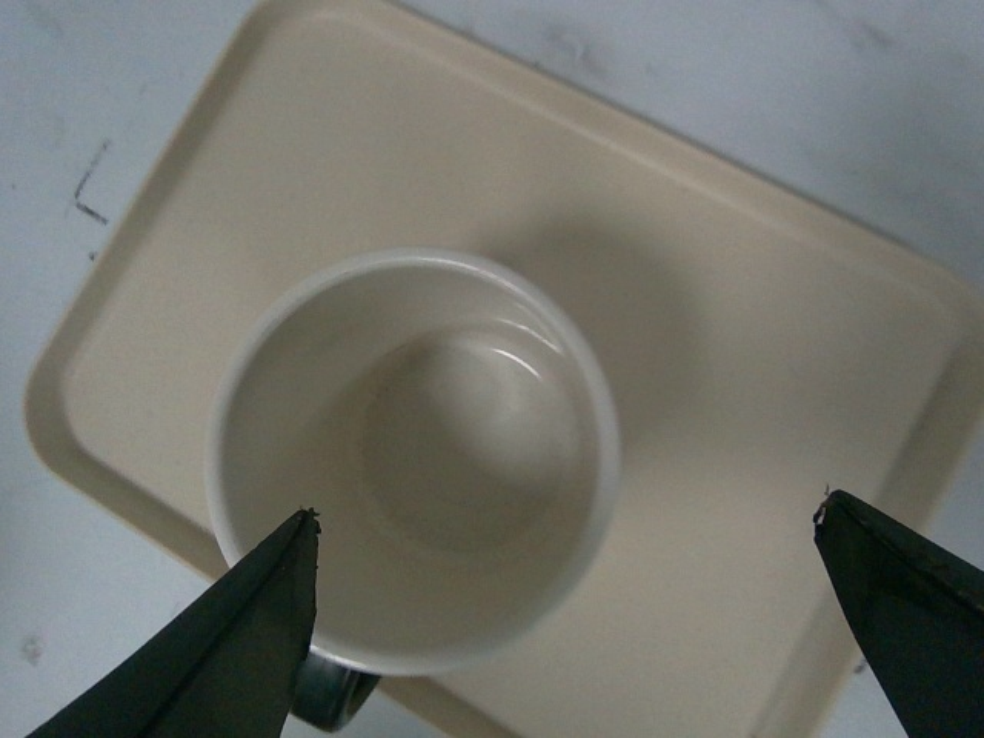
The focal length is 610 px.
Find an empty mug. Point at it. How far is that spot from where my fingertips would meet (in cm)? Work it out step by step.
Where the fingertips would meet: pixel (540, 514), depth ≈ 10.0 cm
Empty mug: pixel (417, 455), depth ≈ 21.9 cm
Ahead = object depth - fingertip depth = 21.9 - 10.0 = 11.9 cm
Right of the fingertips ≈ -3.5 cm
Down from the fingertips ≈ 0.6 cm
Total distance = sqrt(ahead^2 + right^2 + down^2) = sqrt(11.9^2 + (-3.5)^2 + 0.6^2) = 12.4 cm
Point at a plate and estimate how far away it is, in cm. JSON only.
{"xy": [738, 385], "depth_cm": 20.8}
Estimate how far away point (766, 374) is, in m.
0.207
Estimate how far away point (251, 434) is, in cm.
15.4
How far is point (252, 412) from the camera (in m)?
0.152
